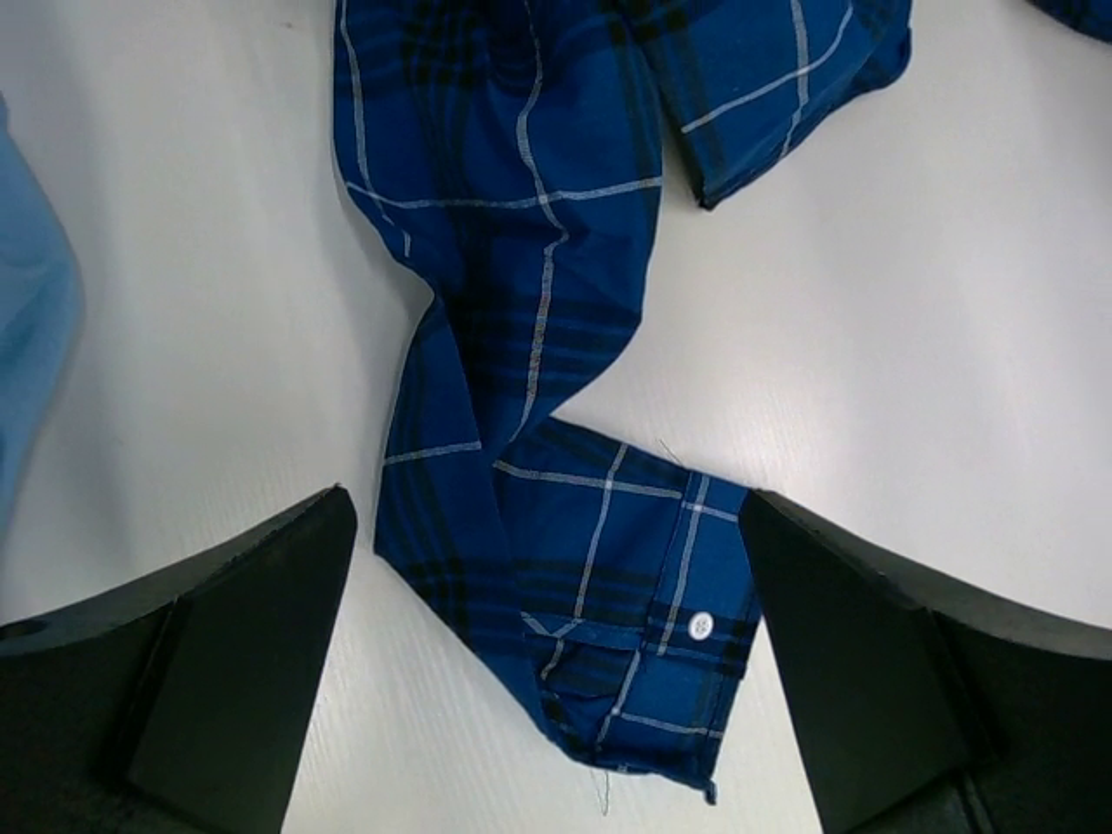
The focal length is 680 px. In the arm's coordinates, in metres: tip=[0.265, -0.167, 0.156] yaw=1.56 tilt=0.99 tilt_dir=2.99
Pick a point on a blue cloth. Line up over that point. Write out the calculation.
Blue cloth: at (577, 556)
Where the gripper would land: (492, 506)
Gap right in the image ≈ 0.042 m
Gap up in the image ≈ -0.022 m
Image right, in the arm's axes = (cos(yaw), sin(yaw)) = (cos(1.56), sin(1.56)) = (0.011, 1.000)
Image up, in the arm's axes = (-sin(yaw), cos(yaw)) = (-1.000, 0.011)
Move = gap right × image right + gap up × image up = 0.042 × (0.011, 1.000) + (-0.022) × (-1.000, 0.011) = (0.022, 0.042) m
Target = tip + move = (0.265, -0.167) + (0.022, 0.042) = (0.287, -0.125) m
Length of the move = √(0.022² + 0.042²) = 0.047 m
Already lined up (within 0.02 m)? 0.047 ≥ 0.02, so no
